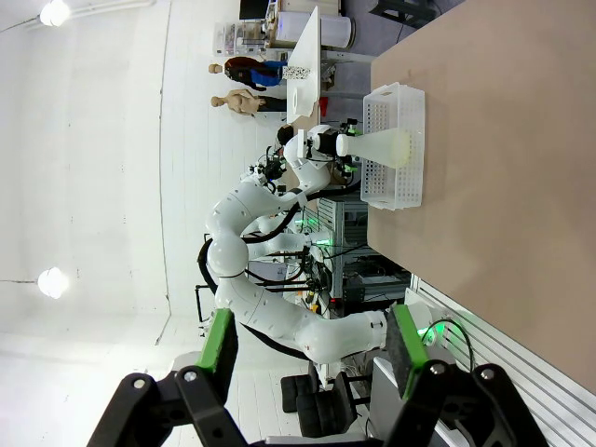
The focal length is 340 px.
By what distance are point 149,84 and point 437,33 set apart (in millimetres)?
4880

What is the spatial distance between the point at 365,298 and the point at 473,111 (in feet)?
5.89

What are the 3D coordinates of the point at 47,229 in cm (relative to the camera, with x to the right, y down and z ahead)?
(-403.0, 1.9, 435.5)

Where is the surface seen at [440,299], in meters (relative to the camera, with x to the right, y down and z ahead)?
(0.400, 0.200, 0.882)

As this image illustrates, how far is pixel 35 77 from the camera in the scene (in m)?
3.90

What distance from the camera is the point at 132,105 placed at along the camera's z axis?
4.40 metres

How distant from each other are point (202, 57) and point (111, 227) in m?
2.92

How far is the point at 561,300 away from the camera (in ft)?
1.17

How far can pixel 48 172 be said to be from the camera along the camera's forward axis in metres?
4.24

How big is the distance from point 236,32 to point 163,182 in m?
2.51

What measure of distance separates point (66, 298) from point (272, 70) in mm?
4750

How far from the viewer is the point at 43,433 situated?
6.982 ft

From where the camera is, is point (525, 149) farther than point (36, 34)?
No

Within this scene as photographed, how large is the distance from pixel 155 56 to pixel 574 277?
5.44 m

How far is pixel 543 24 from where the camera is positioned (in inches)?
13.07

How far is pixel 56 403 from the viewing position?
8.550ft

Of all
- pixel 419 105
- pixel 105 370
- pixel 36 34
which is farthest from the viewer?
pixel 36 34

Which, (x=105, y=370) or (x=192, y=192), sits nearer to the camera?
(x=105, y=370)

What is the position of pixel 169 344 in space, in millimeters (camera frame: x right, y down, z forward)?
(-1766, 1567, 4158)

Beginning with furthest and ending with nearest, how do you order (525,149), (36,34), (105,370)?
(36,34), (105,370), (525,149)

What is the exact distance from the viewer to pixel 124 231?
182.95 inches

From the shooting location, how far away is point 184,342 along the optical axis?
4.26m
